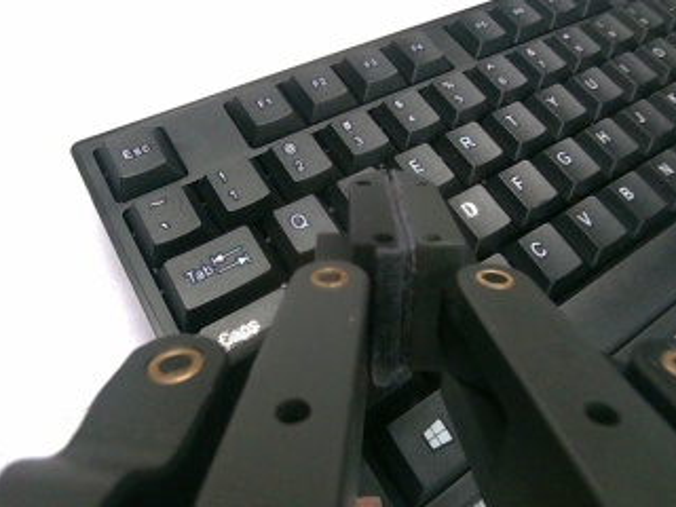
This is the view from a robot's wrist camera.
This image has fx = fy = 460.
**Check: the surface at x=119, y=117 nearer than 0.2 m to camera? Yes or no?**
yes

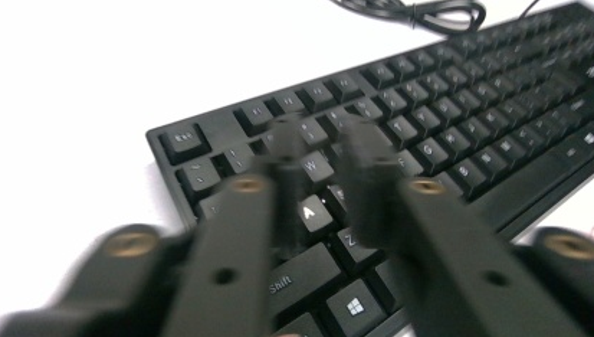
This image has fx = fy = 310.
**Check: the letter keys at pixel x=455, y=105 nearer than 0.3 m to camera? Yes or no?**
yes

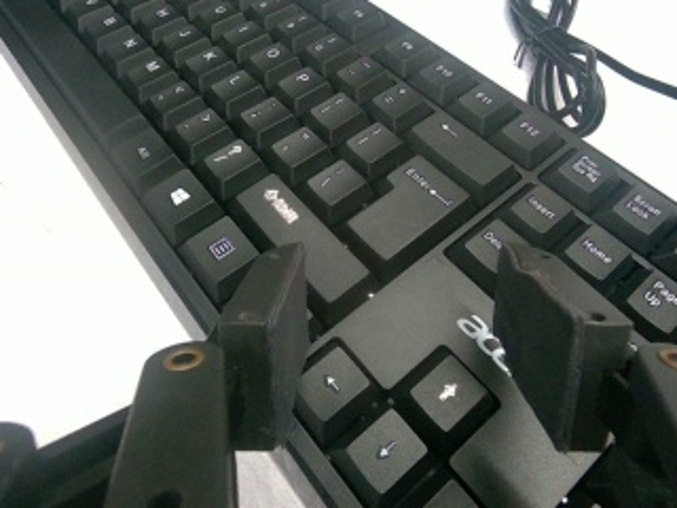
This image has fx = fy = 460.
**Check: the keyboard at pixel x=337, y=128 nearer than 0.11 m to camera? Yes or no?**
no

